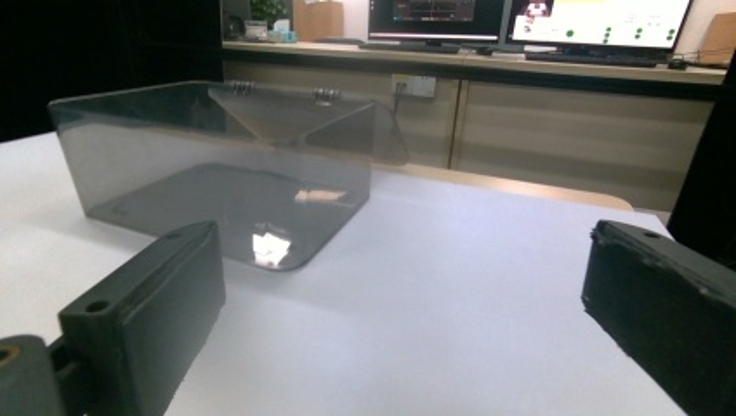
How far does point <703, 118> lie from the point of view of this shot? -> Along the camera's viewing axis, point <703, 118> is 48.4 inches out.
distance camera point <558, 295> -> Along the camera's viewing axis, point <558, 295> is 10.1 inches out.
Taking depth into account, what's the distance between point <558, 295> and point <702, 399>? -> The vector from point <558, 295> to point <702, 399> has a length of 8.3 inches.
point <684, 383> further from lens than point <245, 33> -> no
From this vantage point, how far off is point <224, 130>? -> The camera sees point <224, 130> at a depth of 17.7 inches.
Next: depth of point <87, 271> minus depth of point <702, 399>. -> Point <87, 271> is farther from the camera than point <702, 399> by 8.0 inches.
Length of the straight line joining point <245, 33> and point <703, 118>? -> From point <245, 33> to point <703, 118> it is 79.4 inches.
